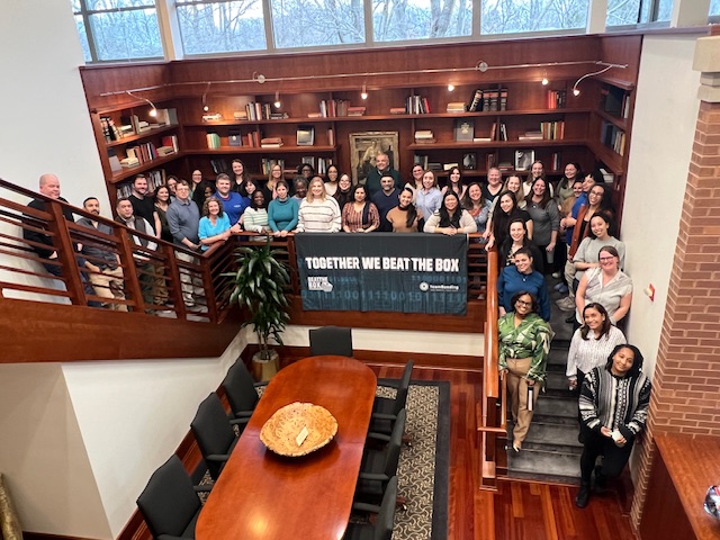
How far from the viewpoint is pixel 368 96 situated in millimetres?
8164

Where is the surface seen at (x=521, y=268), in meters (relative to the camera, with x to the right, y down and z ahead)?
(1.44, -0.02, 4.78)

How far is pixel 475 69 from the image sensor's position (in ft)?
24.7

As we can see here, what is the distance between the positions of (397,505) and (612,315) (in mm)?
2476

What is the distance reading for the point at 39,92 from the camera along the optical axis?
227 inches

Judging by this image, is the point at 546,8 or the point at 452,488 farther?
the point at 546,8

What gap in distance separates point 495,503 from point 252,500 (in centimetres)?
219

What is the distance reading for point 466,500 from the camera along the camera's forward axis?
182 inches

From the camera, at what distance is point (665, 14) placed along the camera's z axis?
18.4ft

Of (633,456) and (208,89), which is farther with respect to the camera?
(208,89)

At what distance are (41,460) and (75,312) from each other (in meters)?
1.45

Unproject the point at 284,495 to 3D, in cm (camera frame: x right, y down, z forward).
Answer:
(-50, 148, 352)

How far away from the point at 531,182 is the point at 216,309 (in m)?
3.86

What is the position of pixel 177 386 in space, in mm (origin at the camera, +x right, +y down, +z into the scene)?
(-1830, 1166, 5379)

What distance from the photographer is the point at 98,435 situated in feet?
14.1

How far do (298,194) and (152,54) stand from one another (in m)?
4.31

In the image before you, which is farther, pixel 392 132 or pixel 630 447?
pixel 392 132

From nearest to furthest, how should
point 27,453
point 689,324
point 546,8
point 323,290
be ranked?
point 689,324
point 27,453
point 323,290
point 546,8

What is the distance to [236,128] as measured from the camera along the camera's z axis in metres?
8.79

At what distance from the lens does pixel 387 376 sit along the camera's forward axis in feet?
21.2

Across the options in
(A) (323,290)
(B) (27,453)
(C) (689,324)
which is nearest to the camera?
(C) (689,324)

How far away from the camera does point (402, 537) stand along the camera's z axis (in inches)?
167

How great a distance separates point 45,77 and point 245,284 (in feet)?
10.2
